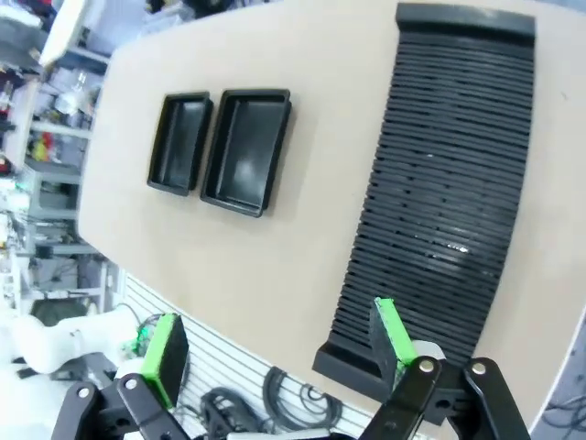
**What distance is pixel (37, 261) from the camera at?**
239.1 cm

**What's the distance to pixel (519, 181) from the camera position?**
29.6 cm

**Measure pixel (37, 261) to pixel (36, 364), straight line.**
247.7 cm

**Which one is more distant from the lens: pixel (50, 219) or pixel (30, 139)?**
pixel (30, 139)

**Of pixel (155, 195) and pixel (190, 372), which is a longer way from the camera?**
pixel (190, 372)

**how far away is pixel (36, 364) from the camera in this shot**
59.6 cm

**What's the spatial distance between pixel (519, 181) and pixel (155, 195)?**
64.0 cm

